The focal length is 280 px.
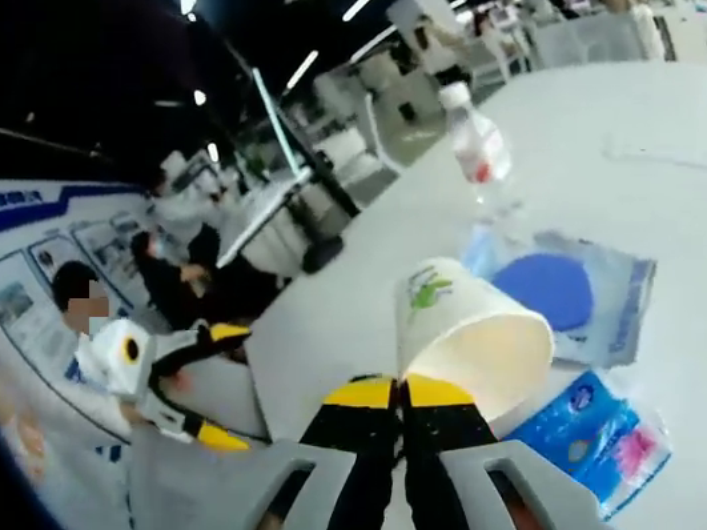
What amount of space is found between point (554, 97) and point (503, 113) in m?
0.14

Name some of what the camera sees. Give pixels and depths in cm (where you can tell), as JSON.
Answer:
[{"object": "blue tissue pack", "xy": [593, 438], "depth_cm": 10.3}, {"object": "paper cup", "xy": [462, 342]}]

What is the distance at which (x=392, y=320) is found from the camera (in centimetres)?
33.0

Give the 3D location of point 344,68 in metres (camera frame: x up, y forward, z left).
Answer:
(3.198, 3.832, 0.259)

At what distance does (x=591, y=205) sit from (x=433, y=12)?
12.837 ft

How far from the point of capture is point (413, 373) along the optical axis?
0.10m

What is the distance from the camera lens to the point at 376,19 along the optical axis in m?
3.22

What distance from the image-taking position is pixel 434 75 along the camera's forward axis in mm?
2717

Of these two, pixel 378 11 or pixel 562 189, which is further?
pixel 378 11

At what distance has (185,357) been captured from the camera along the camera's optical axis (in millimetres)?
278

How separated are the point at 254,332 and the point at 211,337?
255 mm

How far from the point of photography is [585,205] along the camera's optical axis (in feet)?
0.79

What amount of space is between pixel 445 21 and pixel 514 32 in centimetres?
91.3

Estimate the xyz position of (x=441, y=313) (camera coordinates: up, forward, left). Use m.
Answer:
(-0.020, 0.109, -0.035)

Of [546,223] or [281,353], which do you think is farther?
[281,353]

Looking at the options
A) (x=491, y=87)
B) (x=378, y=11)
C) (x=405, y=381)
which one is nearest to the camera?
(x=405, y=381)

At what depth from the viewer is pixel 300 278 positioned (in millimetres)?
576

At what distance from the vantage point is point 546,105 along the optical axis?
45.5 centimetres
